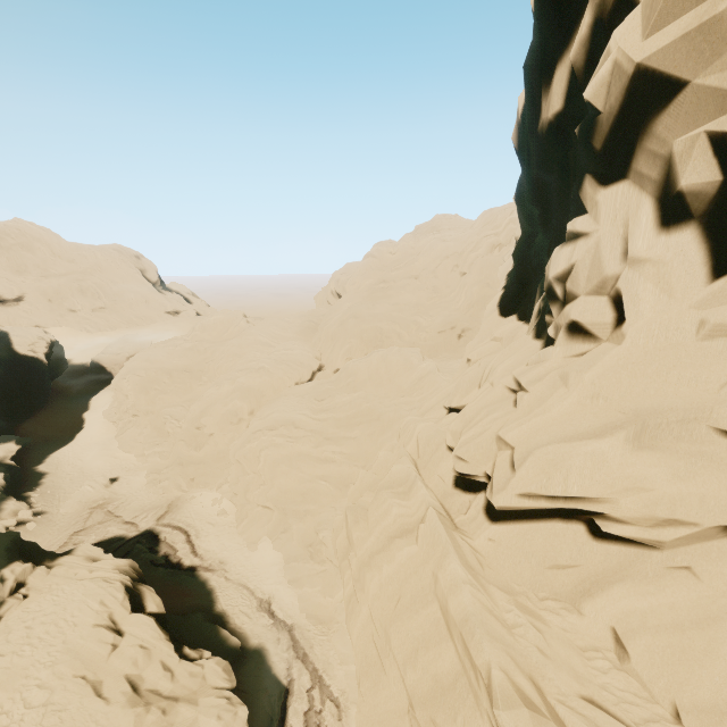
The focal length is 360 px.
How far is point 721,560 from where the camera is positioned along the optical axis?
6.29 m

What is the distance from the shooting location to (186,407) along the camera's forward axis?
42.6 meters

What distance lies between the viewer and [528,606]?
7441 millimetres

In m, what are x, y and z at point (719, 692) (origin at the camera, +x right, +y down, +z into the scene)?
(5.46, 5.04, 5.57)

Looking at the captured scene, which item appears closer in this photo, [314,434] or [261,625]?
[261,625]

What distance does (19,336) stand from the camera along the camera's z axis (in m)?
52.8

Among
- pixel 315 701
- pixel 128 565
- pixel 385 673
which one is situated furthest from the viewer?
pixel 128 565

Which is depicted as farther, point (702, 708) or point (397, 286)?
point (397, 286)

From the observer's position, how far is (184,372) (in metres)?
45.3

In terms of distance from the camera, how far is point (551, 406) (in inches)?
291

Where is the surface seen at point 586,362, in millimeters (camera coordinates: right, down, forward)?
(4411, -11, 7184)

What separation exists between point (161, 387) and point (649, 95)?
49066 mm

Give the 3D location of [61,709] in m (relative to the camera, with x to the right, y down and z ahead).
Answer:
(-11.73, 13.46, 14.14)

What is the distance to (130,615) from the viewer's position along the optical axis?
18.9 metres

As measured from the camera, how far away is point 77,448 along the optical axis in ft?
153

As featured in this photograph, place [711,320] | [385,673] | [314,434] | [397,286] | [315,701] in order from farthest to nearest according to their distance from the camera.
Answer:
[397,286], [314,434], [315,701], [385,673], [711,320]

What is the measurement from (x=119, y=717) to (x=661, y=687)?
1866cm

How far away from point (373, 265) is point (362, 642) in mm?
41458

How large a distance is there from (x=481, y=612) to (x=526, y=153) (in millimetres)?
11922

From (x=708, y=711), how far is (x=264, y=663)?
22.9 m

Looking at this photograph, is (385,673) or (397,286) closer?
(385,673)

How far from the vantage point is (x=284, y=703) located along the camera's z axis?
772 inches

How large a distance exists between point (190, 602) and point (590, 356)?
2934 cm
